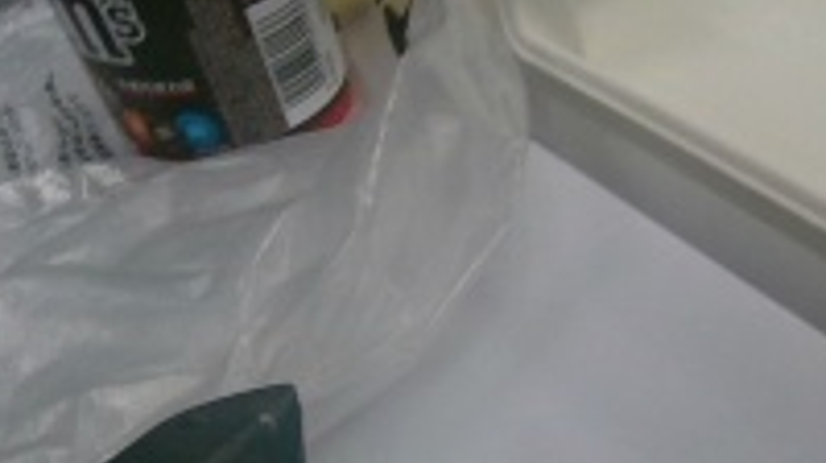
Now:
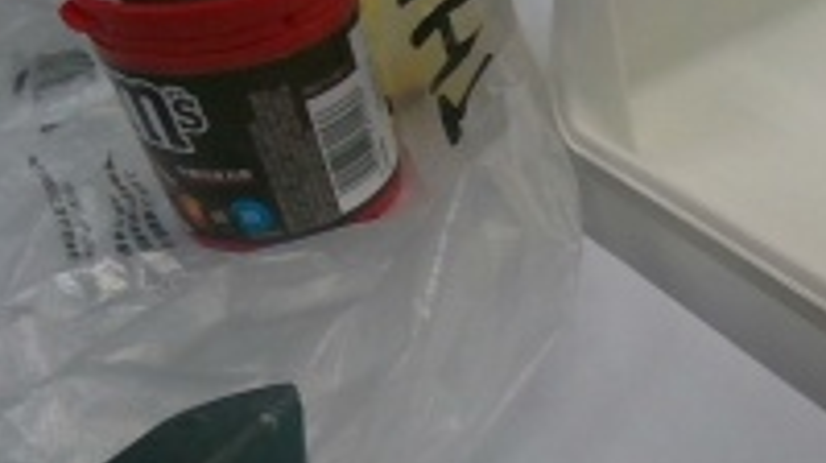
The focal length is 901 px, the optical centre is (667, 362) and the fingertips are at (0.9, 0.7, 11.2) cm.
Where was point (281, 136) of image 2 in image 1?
[222, 46]
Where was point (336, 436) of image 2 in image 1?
[284, 322]
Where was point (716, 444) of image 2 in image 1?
[671, 335]
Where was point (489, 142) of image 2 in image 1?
[429, 36]
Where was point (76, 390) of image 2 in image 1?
[21, 291]
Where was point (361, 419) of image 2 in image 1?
[307, 305]
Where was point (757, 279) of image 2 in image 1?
[717, 182]
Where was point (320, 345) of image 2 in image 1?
[265, 240]
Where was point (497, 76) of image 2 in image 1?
out of view
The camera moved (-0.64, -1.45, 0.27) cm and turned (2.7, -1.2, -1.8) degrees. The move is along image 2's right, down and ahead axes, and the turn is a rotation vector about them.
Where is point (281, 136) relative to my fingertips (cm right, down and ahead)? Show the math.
Same point in image 1: (222, 46)
Lens distortion: small
Corrected for the turn = (222, 46) rotated by (-2.7, 1.2, 1.8) degrees = (261, 83)
Disparity in y = 83 - 136 = -53 px
Pixels from centre = 83 - 362 = -279 px
Depth = (focal length * move down - pixels from centre * move ahead) / disparity = (901 * (-1.45) - (-279) * 0.27) / (-53) = (-1306.45 - (-75.33)) / (-53) = -1231.12 / (-53) = 23.2 cm
Right of the camera = (x - centre x) * depth / focal length = (281 - 667) * 23.2 / 901 = -9.9 cm
Down from the camera = (y - centre y) * depth / focal length = (136 - 362) * 23.2 / 901 = -5.8 cm
From the fingertips = (right, down, depth) - fingertips = (-9.9, -5.8, 23.2) - (0.9, 0.7, 11.2) = (-10.8, -6.5, 12.0) cm
Between the fingers? no
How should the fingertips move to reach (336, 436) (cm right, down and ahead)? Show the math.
Same point in image 1: (284, 322)
Lens distortion: small
Corrected for the turn = (284, 322) rotated by (-2.7, 1.2, 1.8) degrees = (307, 353)
Disparity in y = 353 - 436 = -83 px
Pixels from centre = 353 - 362 = -9 px
Depth = (focal length * move down - pixels from centre * move ahead) / disparity = (901 * (-1.45) - (-9) * 0.27) / (-83) = (-1306.45 - (-2.43)) / (-83) = -1304.02 / (-83) = 15.7 cm
Right of the camera = (x - centre x) * depth / focal length = (336 - 667) * 15.7 / 901 = -5.8 cm
Down from the camera = (y - centre y) * depth / focal length = (436 - 362) * 15.7 / 901 = 1.3 cm
From the fingertips = (right, down, depth) - fingertips = (-5.8, 1.3, 15.7) - (0.9, 0.7, 11.2) = (-6.7, 0.6, 4.5) cm
Between the fingers? no
